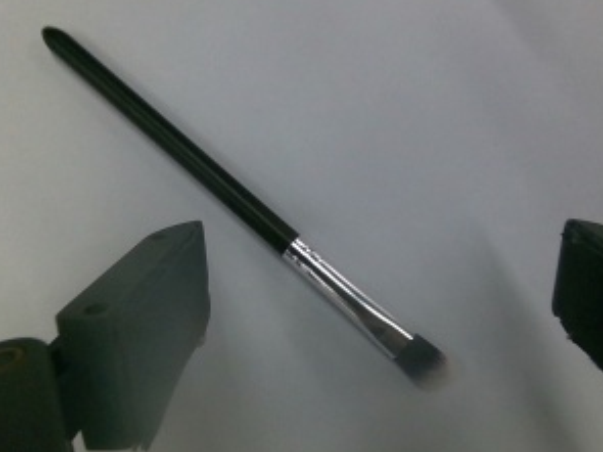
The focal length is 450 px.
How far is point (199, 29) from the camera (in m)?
0.140
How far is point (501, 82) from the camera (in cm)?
13.6
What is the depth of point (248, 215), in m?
0.123
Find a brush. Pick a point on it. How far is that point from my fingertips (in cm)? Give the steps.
Where the fingertips would meet: pixel (377, 242), depth: about 11.2 cm
Brush: pixel (217, 187), depth: about 12.4 cm
Forward = object depth - fingertip depth = 12.4 - 11.2 = 1.2 cm
Right of the fingertips: about -4.4 cm
Down from the fingertips: about -1.5 cm
Total distance = sqrt(forward^2 + right^2 + down^2) = sqrt(1.2^2 + (-4.4)^2 + (-1.5)^2) = 4.8 cm
